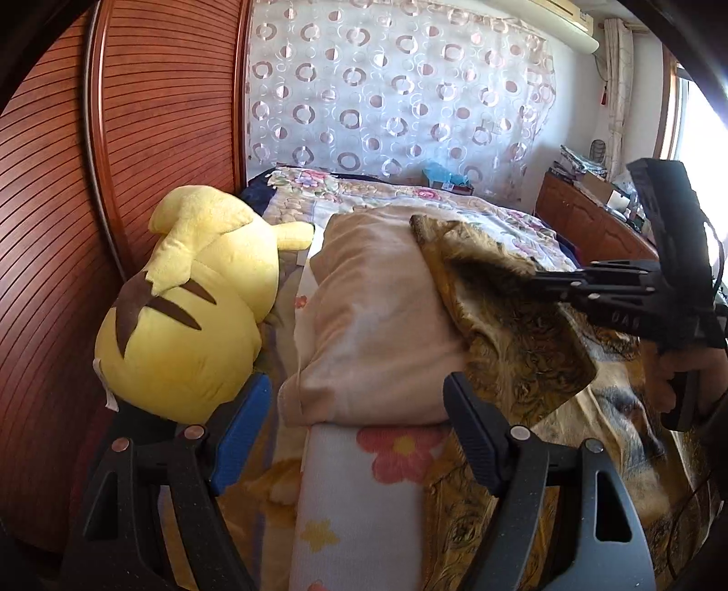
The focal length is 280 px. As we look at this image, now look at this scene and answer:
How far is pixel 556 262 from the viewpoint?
923 mm

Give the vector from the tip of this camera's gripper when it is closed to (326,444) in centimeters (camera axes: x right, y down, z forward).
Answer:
(-1.8, 4.7, 2.1)

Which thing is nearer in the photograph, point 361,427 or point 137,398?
point 361,427

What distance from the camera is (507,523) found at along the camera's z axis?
1.57 inches

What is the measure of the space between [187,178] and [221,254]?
0.487 metres

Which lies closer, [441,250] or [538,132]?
[441,250]

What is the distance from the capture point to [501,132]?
4.929 feet

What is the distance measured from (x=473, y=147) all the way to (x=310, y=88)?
1.180 meters

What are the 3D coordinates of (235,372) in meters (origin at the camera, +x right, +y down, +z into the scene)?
(-0.161, 0.088, 0.340)

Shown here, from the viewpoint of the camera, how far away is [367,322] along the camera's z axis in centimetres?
19.2

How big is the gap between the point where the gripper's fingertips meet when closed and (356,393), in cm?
3.8

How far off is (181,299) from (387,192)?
104.6cm

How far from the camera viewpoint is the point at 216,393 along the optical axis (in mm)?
306

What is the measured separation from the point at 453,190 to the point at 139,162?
5.611 ft

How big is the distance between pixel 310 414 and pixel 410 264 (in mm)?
136

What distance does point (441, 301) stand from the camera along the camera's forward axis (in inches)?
7.93

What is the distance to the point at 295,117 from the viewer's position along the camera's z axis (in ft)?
5.043

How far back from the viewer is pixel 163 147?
1.582 ft

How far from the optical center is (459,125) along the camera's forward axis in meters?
1.536

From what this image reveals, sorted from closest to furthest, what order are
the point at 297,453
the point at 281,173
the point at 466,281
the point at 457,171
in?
the point at 466,281 → the point at 297,453 → the point at 281,173 → the point at 457,171

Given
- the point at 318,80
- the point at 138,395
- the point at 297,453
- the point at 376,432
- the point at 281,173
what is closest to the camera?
the point at 376,432

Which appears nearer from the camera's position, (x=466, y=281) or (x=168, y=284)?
(x=466, y=281)

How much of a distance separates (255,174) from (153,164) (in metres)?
1.505

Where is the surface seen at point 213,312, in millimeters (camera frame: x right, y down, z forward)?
(-189, 9, 333)

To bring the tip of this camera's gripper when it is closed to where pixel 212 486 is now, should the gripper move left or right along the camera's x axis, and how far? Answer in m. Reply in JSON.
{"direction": "left", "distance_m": 0.038}

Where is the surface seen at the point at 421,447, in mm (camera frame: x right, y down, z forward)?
(38, 86, 153)

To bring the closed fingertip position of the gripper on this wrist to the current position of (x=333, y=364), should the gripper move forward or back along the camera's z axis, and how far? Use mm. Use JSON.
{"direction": "forward", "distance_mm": 47}
